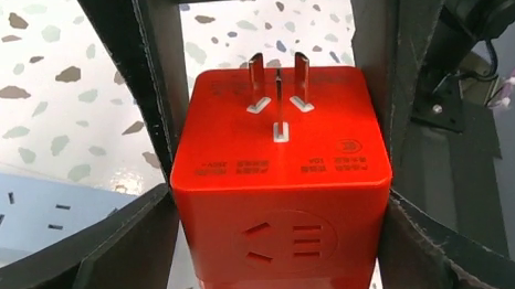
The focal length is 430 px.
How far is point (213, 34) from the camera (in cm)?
41.3
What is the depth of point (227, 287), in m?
0.138
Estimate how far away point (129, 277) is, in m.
0.100
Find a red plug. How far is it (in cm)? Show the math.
Location: (282, 218)
Opposite edges: (169, 180), (391, 173)
Apparent size = √((391 - 169)² + (180 - 173)²) = 222 px
Physical size ≈ 5.9 cm
Distance from the camera = focal length · physical size / apparent size = 430 · 5.9 / 222 = 11.4 cm
